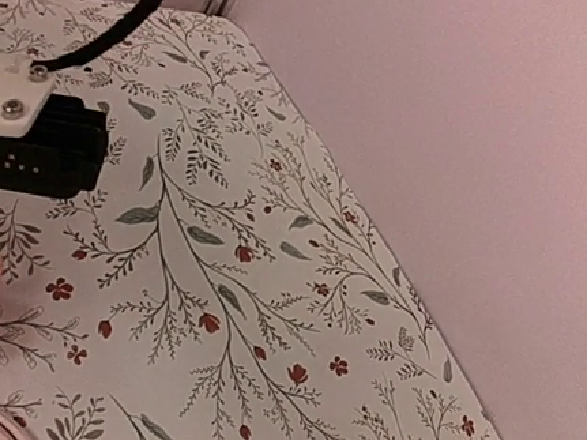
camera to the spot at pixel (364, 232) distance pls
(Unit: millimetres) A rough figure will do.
471mm.

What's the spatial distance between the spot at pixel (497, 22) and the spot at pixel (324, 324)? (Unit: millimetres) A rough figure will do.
306mm.

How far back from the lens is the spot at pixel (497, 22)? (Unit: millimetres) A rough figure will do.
364mm.

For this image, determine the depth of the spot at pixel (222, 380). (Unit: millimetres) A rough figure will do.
291mm.

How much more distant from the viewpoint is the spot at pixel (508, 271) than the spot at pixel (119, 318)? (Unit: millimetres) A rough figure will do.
99mm.

